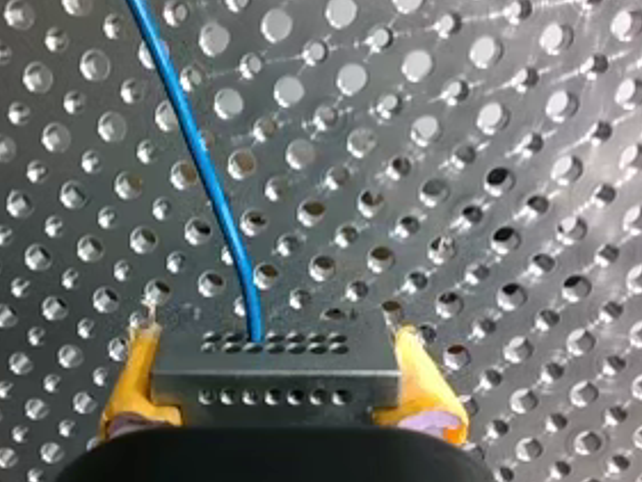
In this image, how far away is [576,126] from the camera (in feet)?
0.720

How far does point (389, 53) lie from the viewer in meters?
0.215

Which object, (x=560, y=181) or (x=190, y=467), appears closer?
(x=190, y=467)

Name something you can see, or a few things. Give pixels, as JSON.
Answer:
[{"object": "cable", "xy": [204, 167]}]

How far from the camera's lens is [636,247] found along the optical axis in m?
0.230

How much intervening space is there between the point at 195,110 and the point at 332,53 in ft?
0.155

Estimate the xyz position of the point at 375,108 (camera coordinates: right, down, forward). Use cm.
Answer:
(1.7, -4.2, 22.0)

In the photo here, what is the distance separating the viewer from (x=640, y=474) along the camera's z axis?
256 mm

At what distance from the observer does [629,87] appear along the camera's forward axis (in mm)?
216

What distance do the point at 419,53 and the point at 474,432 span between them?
0.442 ft

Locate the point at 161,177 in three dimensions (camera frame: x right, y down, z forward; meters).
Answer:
(-0.054, -0.022, 0.229)

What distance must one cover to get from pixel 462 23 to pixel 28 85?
13.9 cm

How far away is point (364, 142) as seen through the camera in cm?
22.3

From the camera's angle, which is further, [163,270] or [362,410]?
[163,270]

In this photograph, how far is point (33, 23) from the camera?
21.6cm

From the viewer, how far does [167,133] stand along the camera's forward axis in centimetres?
22.5

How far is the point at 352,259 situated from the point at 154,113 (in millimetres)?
82

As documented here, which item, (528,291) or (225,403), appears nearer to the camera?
(225,403)
